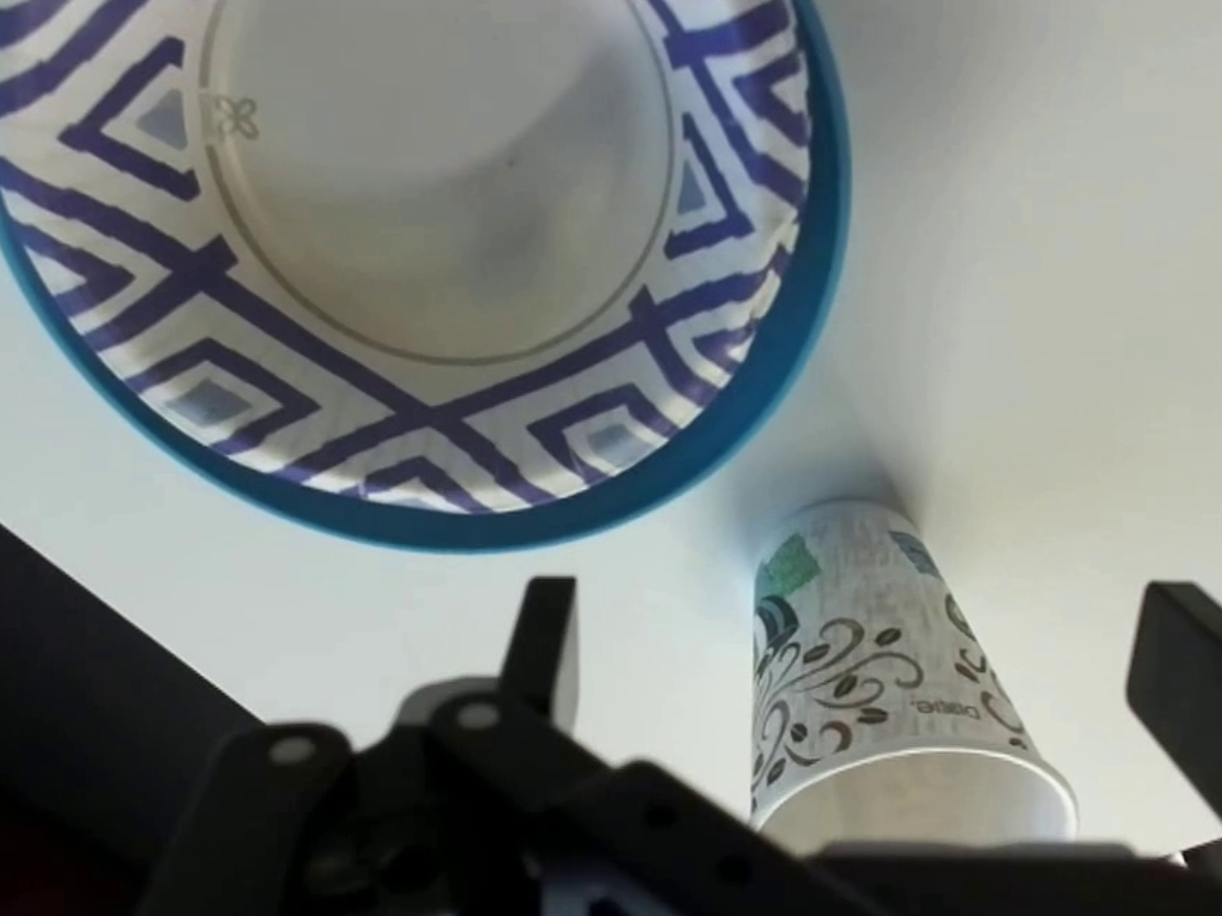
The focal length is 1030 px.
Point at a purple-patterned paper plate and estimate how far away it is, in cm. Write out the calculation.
Position in the image: (412, 254)
Edge pixels: (14, 276), (837, 276)
Span in pixels = 837 - 14 = 823 px
Real span ≈ 17.2 cm
Depth = focal length · real span / span in pixels = 1030 · 17.2 / 823 = 21.5 cm
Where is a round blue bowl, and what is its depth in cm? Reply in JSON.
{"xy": [722, 434], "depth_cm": 24.8}
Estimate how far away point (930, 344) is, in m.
0.309
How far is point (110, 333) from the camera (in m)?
0.207
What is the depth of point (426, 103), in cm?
22.4
